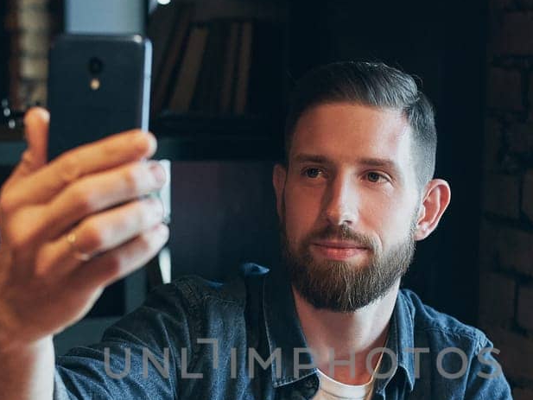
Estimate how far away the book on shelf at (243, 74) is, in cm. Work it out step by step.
Edges: (248, 21), (238, 115)
Physical span ≈ 21.9 cm
Apparent span = √((248 − 238)² + (115 − 21)²) = 95 px
Focal length ≈ 1190 px
Depth = focal length × physical span ÷ apparent span = 1190 × 21.9 ÷ 95 = 274.3 cm
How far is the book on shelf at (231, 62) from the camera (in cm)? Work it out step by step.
Edges: (238, 20), (230, 116)
Physical span ≈ 22.1 cm
Apparent span = √((238 − 230)² + (116 − 20)²) = 96 px
Depth = focal length × physical span ÷ apparent span = 1190 × 22.1 ÷ 96 = 273.9 cm
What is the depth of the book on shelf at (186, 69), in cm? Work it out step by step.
Edges: (203, 26), (177, 113)
Physical span ≈ 21.0 cm
Apparent span = √((203 − 177)² + (113 − 26)²) = 91 px
Depth = focal length × physical span ÷ apparent span = 1190 × 21.0 ÷ 91 = 274.6 cm
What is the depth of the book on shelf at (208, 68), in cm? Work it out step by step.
Edges: (221, 20), (202, 115)
Physical span ≈ 22.3 cm
Apparent span = √((221 − 202)² + (115 − 20)²) = 97 px
Depth = focal length × physical span ÷ apparent span = 1190 × 22.3 ÷ 97 = 273.6 cm
